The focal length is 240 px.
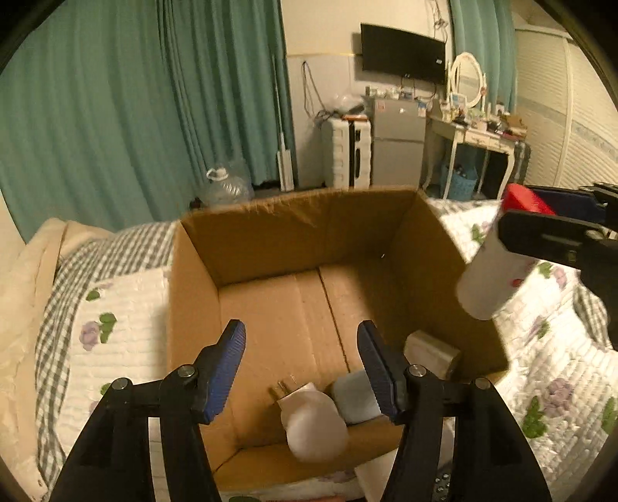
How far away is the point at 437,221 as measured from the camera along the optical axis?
18.1cm

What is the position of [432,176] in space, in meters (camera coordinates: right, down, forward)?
(1.160, -0.775, 1.760)

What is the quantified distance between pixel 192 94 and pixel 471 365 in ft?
7.13

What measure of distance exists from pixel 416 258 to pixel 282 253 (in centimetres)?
13.7

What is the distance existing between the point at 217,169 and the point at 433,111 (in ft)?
5.61

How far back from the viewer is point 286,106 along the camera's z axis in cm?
156.1

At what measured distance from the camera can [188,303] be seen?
0.16 m

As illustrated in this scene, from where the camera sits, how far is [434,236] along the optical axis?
0.620 ft

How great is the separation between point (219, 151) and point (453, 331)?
6.805 ft

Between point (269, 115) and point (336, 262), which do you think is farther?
point (269, 115)

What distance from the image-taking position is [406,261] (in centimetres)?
24.2

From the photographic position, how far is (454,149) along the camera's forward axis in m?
1.29

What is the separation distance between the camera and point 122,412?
0.05 m

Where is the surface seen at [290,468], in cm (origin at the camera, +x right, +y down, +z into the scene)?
(-0.6, 12.4, 10.5)

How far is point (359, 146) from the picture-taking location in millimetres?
1377

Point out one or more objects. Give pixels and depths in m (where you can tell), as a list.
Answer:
- pale blue-grey block [353,398]: 0.174 m
- small whitish box [433,353]: 0.173 m
- white plug adapter [309,417]
- canister [491,270]: 0.089 m

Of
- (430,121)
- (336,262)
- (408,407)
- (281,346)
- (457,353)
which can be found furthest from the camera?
(430,121)

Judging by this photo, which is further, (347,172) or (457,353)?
(347,172)
